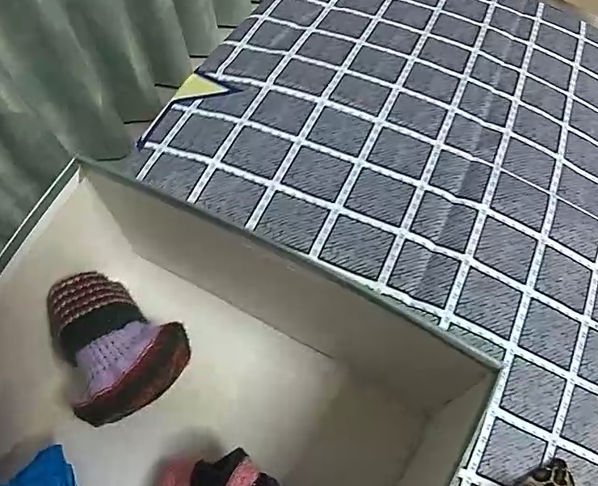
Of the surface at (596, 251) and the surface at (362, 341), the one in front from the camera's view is the surface at (362, 341).
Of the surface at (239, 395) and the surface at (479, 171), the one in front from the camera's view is the surface at (239, 395).
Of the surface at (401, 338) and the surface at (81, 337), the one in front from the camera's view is the surface at (401, 338).
